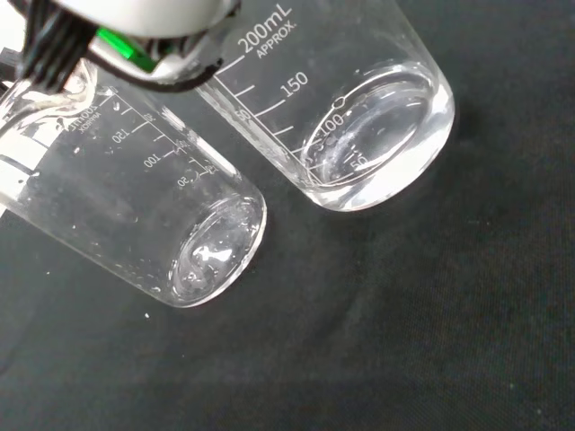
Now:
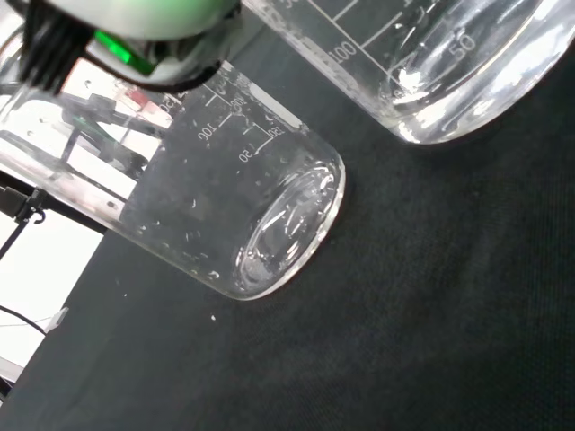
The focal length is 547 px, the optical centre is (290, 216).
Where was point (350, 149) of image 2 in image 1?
[271, 190]
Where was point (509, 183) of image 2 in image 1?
[379, 261]
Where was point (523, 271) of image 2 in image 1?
[379, 328]
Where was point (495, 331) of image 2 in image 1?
[358, 366]
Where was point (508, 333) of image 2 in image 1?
[365, 369]
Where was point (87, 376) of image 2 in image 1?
[16, 347]
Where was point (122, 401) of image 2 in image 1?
[59, 377]
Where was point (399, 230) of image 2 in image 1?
[304, 275]
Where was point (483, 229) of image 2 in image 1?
[359, 291]
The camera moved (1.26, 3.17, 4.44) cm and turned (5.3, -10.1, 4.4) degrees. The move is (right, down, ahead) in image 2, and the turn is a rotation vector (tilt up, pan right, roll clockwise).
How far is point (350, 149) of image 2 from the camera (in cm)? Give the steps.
Match in image 1: (271, 190)
Lens distortion: small
With the camera's turn undone = (271, 190) rotated by (-5.3, 10.1, -4.4) degrees = (368, 239)
Shift in y = 239 - 149 = 90 px
Pixels from centre = 239 - 216 = 23 px
Depth = (focal length * move down - pixels from centre * move ahead) / shift = (547 * 3.17 - 23 * 4.44) / 90 = (1733.99 - 102.12) / 90 = 1631.87 / 90 = 18.1 cm
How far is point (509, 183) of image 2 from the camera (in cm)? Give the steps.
Match in image 1: (379, 261)
Lens distortion: small
With the camera's turn undone = (379, 261) rotated by (-5.3, 10.1, -4.4) degrees = (489, 305)
Shift in y = 305 - 183 = 122 px
Pixels from centre = 305 - 216 = 89 px
Depth = (focal length * move down - pixels from centre * move ahead) / shift = (547 * 3.17 - 89 * 4.44) / 122 = (1733.99 - 395.16) / 122 = 1338.83 / 122 = 11.0 cm
